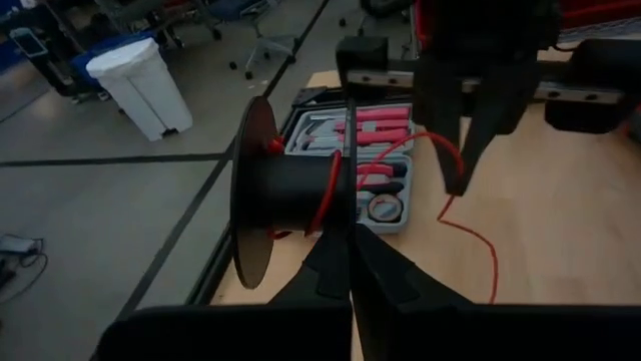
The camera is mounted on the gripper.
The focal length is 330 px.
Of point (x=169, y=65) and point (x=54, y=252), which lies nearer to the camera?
Point (x=54, y=252)
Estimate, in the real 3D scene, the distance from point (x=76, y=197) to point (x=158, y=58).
About 3.6 ft
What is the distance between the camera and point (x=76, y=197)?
About 7.2 ft
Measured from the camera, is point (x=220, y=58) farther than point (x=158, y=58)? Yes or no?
Yes
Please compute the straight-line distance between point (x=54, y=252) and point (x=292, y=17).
About 10.1 ft
